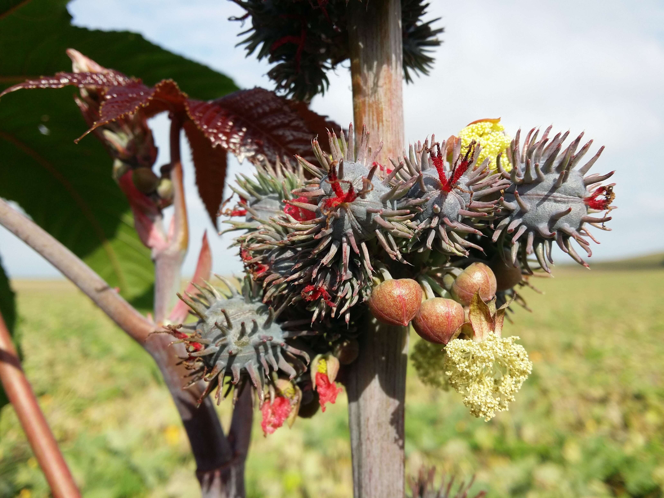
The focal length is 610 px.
Report the depth value at the flower bud @ x=396, y=301.
A: 2.3 inches B: 4.5 inches C: 1.2 inches D: 0.6 inches
B: 4.5 inches
Find the distance between the dark purple seed pod @ x=550, y=198 and the camera.
A: 4.6 inches B: 19.8 inches C: 41.1 inches D: 9.6 inches
A: 4.6 inches
In this picture, how far from the camera is the pale yellow pollen cluster @ x=486, y=372?
A: 20.8 inches B: 4.8 inches C: 2.3 inches D: 10.0 inches
B: 4.8 inches
What's the spatial distance between the dark purple seed pod @ x=550, y=198 and the pale yellow pollen cluster @ x=486, y=372?
A: 4.1 inches B: 2.4 inches C: 1.4 inches
C: 1.4 inches
